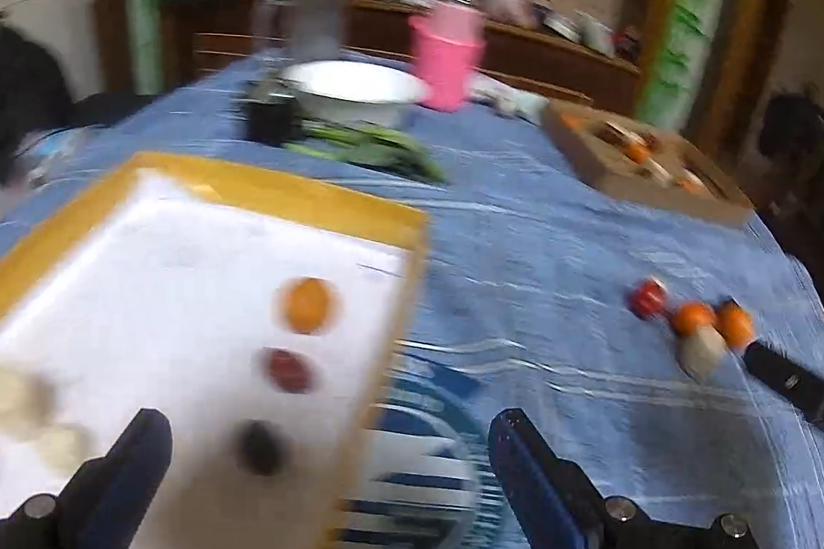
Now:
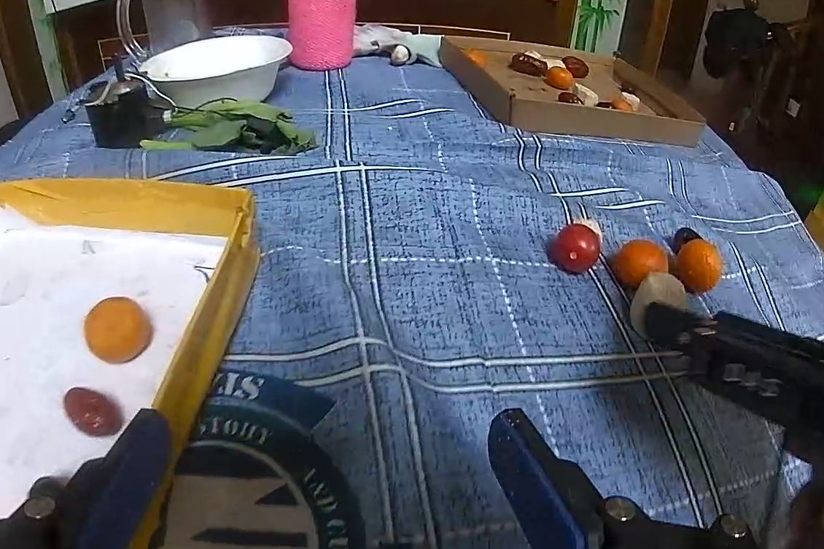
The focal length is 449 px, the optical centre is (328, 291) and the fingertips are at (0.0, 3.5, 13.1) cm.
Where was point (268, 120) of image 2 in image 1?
[411, 151]
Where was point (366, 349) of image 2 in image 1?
[509, 351]
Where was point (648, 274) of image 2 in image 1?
[698, 328]
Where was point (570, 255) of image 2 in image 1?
[644, 304]
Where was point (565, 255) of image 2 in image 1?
[639, 304]
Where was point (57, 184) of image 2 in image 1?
[224, 167]
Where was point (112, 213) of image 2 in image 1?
[279, 204]
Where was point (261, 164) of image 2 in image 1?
[410, 189]
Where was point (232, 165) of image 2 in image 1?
[385, 185]
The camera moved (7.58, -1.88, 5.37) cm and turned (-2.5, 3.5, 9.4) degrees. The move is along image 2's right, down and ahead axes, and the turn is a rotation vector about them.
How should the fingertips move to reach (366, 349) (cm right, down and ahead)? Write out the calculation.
In image 1: (509, 351)
Lens distortion: too large to triangulate
Estimated depth ≈ 19.7 cm
Right of the camera = (x - centre x) * depth / focal length = (366 - 328) * 19.7 / 449 = 1.7 cm
Down from the camera = (y - centre y) * depth / focal length = (349 - 291) * 19.7 / 449 = 2.5 cm
From the fingertips = (right, down, depth) - fingertips = (1.7, 2.5, 19.7) - (0.0, 3.5, 13.1) = (1.7, -1.0, 6.6) cm
Would the fingertips close on that exact spot? no
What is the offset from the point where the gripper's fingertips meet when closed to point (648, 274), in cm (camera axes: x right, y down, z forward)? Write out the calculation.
In image 1: (698, 328)
Lens distortion: too large to triangulate
Estimated depth ≈ 20.5 cm
Right of the camera ≈ 17.9 cm
Down from the camera ≈ -0.9 cm
From the fingertips = (right, down, depth) - fingertips = (17.9, -0.9, 20.5) - (0.0, 3.5, 13.1) = (17.9, -4.4, 7.4) cm
Would the fingertips close on that exact spot? no
